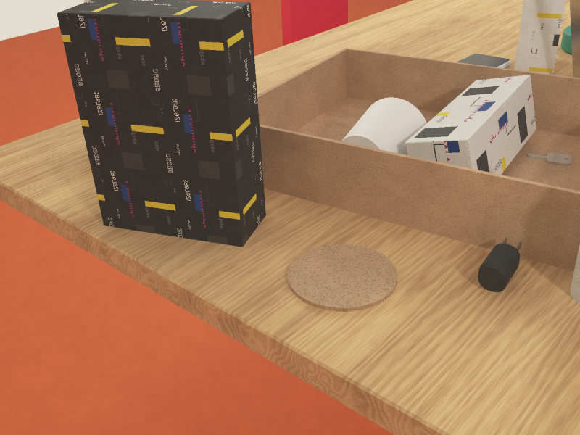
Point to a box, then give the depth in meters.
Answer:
(480,126), 0.634 meters

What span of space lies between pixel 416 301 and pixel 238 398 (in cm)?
108.8

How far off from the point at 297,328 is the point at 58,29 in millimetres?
4903

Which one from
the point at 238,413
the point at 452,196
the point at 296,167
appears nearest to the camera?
the point at 452,196

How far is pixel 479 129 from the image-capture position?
63.1 centimetres

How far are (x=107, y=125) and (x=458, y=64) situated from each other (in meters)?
0.474

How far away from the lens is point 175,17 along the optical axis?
20.61 inches

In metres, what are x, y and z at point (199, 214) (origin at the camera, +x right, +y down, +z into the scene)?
(-0.087, -0.002, 0.618)

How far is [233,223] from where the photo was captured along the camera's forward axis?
0.609 metres

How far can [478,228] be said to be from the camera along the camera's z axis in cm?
59.6

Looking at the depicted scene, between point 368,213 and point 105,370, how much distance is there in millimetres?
1192

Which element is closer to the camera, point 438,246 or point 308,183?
point 438,246

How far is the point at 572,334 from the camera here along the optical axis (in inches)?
19.42

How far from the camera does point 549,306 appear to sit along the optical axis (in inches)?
20.61

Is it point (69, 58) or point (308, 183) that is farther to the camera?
point (308, 183)

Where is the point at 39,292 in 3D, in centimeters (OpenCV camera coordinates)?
(-75.7, 22.7, 194.4)

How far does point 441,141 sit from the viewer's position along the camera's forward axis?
2.051 ft

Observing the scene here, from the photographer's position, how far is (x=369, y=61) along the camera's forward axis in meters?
0.912
